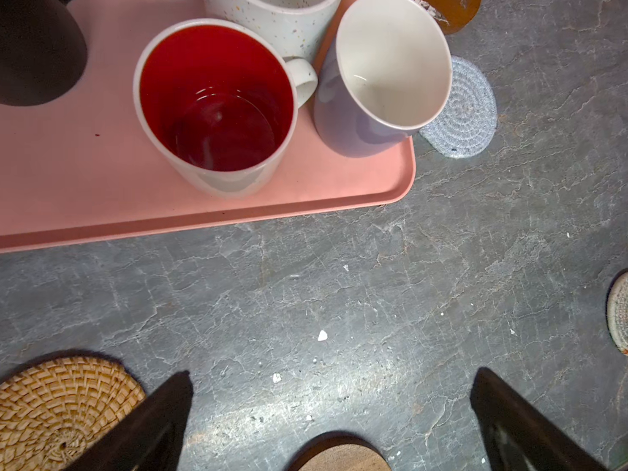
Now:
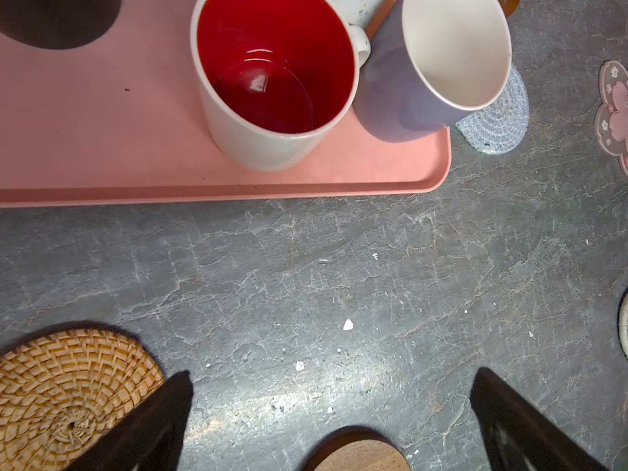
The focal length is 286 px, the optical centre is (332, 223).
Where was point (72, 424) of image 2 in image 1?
[63, 444]
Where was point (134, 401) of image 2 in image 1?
[119, 420]
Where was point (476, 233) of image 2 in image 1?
[448, 236]
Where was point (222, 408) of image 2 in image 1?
[203, 421]
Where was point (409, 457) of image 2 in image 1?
[390, 459]
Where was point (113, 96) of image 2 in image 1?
[84, 142]
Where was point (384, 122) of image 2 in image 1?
[344, 139]
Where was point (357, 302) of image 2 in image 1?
[330, 313]
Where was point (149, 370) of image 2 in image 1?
[131, 390]
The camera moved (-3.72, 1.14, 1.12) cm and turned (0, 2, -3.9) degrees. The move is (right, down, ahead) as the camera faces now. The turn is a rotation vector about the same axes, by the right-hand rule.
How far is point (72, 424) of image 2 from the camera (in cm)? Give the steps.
Match in image 1: (63, 444)
Lens distortion: small, but non-square pixels can throw off triangulation
Depth ≈ 17.1 cm
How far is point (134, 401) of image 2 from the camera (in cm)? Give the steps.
Match in image 1: (119, 420)
Lens distortion: small, but non-square pixels can throw off triangulation
Depth ≈ 18.3 cm
